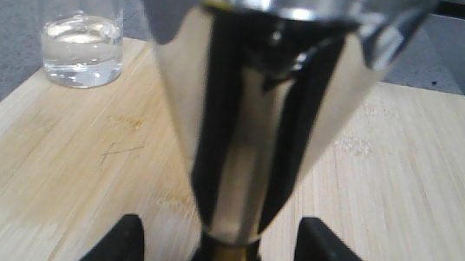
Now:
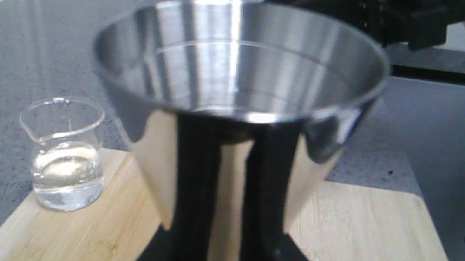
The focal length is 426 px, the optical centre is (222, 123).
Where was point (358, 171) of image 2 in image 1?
[399, 79]
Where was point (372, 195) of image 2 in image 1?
[422, 95]
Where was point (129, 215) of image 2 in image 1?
[152, 96]
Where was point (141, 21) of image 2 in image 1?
moved
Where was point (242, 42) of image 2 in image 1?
moved
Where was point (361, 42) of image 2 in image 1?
moved
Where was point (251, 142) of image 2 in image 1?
moved
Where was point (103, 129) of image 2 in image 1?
hidden
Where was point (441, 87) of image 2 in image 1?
out of view
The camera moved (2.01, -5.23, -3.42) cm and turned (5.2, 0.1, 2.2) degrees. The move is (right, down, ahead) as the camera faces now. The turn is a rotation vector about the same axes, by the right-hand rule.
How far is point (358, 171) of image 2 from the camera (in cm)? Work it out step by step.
Match in image 1: (399, 79)
Lens distortion: small
Corrected for the turn = (399, 79) rotated by (-5.2, -0.1, -2.2) degrees = (396, 111)
Shift in y = 111 - 171 = -60 px
Pixels from centre = 111 - 123 = -12 px
Depth = (focal length · move down - pixels from centre · move ahead) / shift = (426 · (-5.23) - (-12) · (-3.42)) / (-60) = (-2227.98 - 41.04) / (-60) = -2269.02 / (-60) = 37.8 cm
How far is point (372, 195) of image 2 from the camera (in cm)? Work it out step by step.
Match in image 1: (422, 95)
Lens distortion: small
Corrected for the turn = (422, 95) rotated by (-5.2, -0.1, -2.2) degrees = (420, 126)
Shift in y = 126 - 195 = -69 px
Pixels from centre = 126 - 123 = 3 px
Depth = (focal length · move down - pixels from centre · move ahead) / shift = (426 · (-5.23) - 3 · (-3.42)) / (-69) = (-2227.98 - (-10.26)) / (-69) = -2217.72 / (-69) = 32.1 cm
